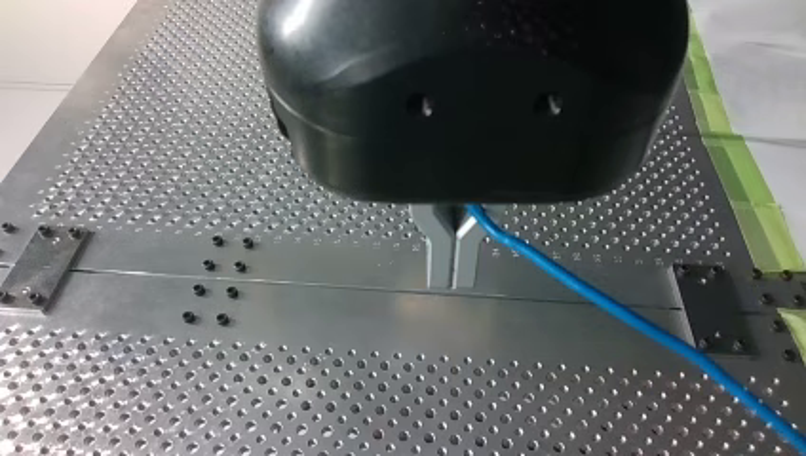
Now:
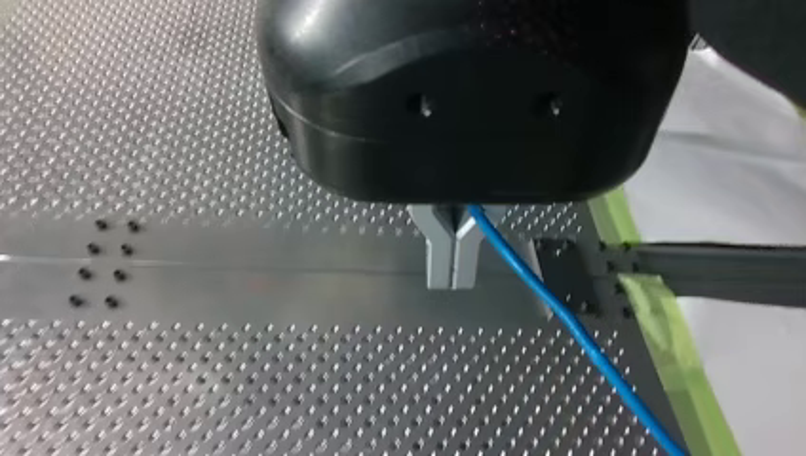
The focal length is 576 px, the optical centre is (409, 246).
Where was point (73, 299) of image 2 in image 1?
[187, 315]
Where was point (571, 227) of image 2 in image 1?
[718, 251]
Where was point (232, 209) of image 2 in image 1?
[343, 228]
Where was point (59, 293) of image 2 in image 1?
[176, 309]
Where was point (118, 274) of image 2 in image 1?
[231, 291]
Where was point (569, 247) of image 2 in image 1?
[716, 276]
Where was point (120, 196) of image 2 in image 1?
[237, 213]
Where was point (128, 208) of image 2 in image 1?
[244, 225]
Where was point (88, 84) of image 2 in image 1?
[213, 104]
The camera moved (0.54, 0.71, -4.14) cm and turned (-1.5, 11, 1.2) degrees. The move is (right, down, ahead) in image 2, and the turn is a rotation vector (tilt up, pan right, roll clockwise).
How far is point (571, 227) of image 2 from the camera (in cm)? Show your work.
Match in image 1: (718, 251)
Lens distortion: small
With the camera's turn undone = (718, 251) rotated by (1.5, -11, -1.2) degrees = (587, 231)
Disparity in x = 587 - 571 = 16 px
Pixels from centre = 587 - 409 = 178 px
Depth = (focal length * move right - pixels from centre * move ahead) / disparity = (576 * 0.54 - 178 * (-4.14)) / 16 = (311.04 - (-736.92)) / 16 = 1047.96 / 16 = 65.5 cm
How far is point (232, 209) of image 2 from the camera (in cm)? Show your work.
Match in image 1: (343, 228)
Lens distortion: small
With the camera's turn undone = (343, 228) rotated by (1.5, -11, -1.2) degrees = (226, 214)
Disparity in x = 226 - 232 = -6 px, too small to triangulate
Estimated depth ~ 60.9 cm
